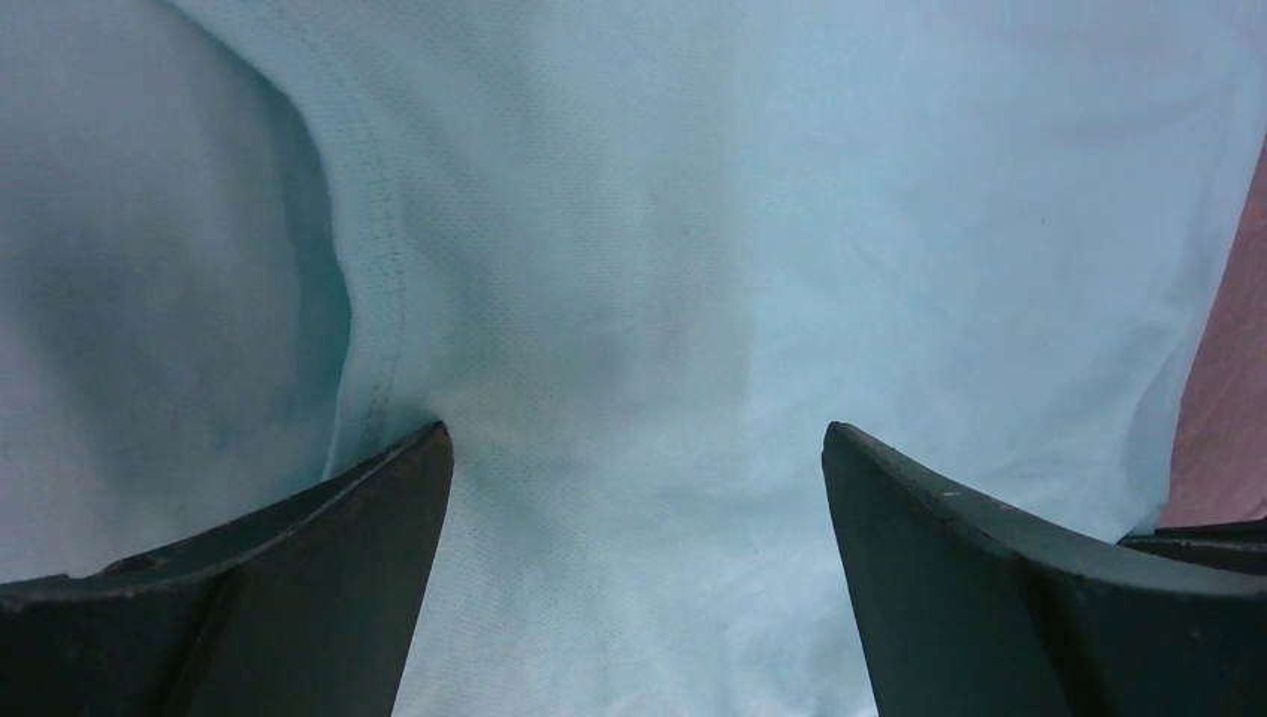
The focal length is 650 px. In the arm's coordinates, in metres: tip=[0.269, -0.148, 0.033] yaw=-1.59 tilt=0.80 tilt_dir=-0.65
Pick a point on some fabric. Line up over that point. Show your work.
Fabric: at (719, 224)
Going straight down, the gripper lands at: (587, 411)
Gap right in the image: about 0.042 m
Gap up in the image: about 0.046 m
Image right, in the arm's axes = (cos(yaw), sin(yaw)) = (cos(-1.59), sin(-1.59)) = (-0.019, -1.000)
Image up, in the arm's axes = (-sin(yaw), cos(yaw)) = (1.000, -0.019)
Move = gap right * image right + gap up * image up = 0.042 * (-0.019, -1.000) + 0.046 * (1.000, -0.019) = (0.045, -0.043) m
New position = tip + move = (0.269, -0.148) + (0.045, -0.043) = (0.314, -0.191) m
Distance to move = sqrt(0.045^2 + (-0.043)^2) = 0.062 m
Lined up to begin with (within 0.02 m)? 0.062 >= 0.02, so no
